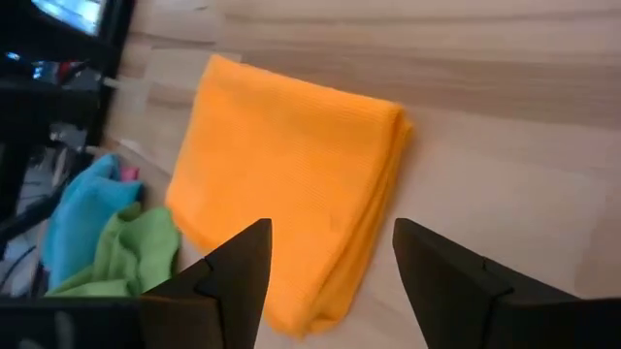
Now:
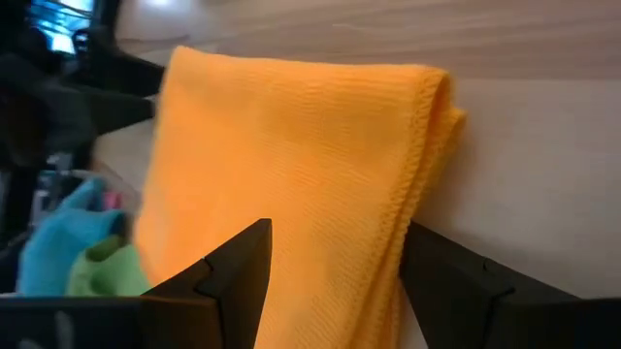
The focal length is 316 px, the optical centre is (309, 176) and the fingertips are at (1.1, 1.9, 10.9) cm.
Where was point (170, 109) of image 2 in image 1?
[205, 103]
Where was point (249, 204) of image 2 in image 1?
[265, 182]
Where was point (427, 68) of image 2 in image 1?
[392, 104]
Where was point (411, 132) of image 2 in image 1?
[381, 143]
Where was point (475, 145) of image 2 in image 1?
[420, 144]
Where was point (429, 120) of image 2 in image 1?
[392, 136]
